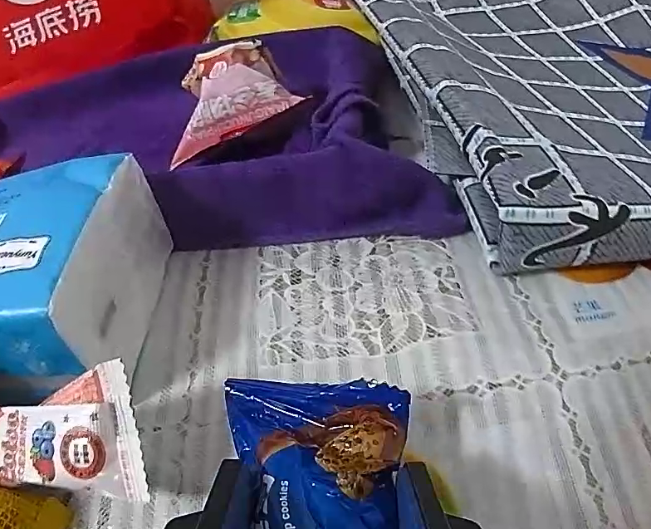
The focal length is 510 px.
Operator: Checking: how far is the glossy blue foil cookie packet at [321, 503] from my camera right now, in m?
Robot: 0.10 metres
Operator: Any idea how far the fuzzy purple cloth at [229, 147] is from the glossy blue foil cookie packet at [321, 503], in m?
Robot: 0.20 metres
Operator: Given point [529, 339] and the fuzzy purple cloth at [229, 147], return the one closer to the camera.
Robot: Point [529, 339]
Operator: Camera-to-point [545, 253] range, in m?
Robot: 0.17 metres
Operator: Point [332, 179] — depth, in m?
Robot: 0.20 metres
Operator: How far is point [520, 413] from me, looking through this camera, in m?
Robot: 0.15 metres
